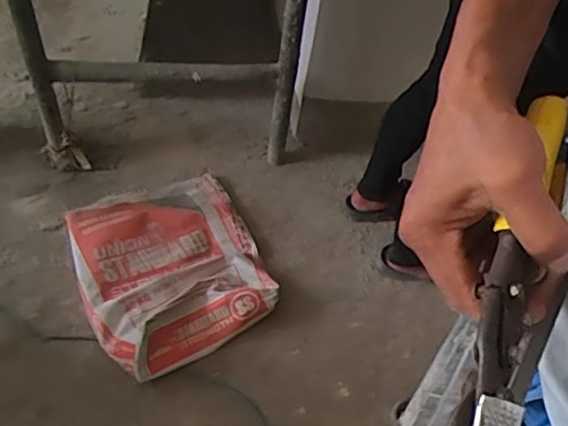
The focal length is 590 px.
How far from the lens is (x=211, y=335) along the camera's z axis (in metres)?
1.35

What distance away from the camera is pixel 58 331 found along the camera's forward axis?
1.34 meters

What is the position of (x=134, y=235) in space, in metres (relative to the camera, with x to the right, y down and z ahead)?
(-0.375, 0.057, 1.478)

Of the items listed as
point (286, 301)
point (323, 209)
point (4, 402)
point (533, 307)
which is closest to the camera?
point (533, 307)

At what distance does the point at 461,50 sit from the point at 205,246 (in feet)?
4.05

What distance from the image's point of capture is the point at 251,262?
147.4cm

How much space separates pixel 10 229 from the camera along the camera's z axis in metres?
1.49

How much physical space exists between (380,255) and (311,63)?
53.5 centimetres

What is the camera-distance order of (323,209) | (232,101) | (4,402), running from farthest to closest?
(232,101), (323,209), (4,402)

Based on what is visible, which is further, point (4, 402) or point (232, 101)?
point (232, 101)

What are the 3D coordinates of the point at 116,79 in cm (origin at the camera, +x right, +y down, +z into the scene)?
(-40.6, -32.6, 142.8)

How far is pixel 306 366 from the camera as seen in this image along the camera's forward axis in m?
1.37

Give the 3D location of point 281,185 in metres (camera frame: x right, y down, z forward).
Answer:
(-0.007, -0.079, 1.680)

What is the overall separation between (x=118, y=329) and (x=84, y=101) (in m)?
0.79

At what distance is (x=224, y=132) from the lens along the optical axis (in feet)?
5.94

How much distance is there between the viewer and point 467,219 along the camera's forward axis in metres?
0.32

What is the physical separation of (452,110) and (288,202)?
4.318ft

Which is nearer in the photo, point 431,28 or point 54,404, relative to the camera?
point 54,404

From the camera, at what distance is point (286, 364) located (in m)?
1.37

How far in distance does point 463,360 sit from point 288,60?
1.22 m

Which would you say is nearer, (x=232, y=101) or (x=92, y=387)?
(x=92, y=387)

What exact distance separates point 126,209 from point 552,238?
53.14 inches

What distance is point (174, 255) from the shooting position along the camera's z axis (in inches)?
58.25
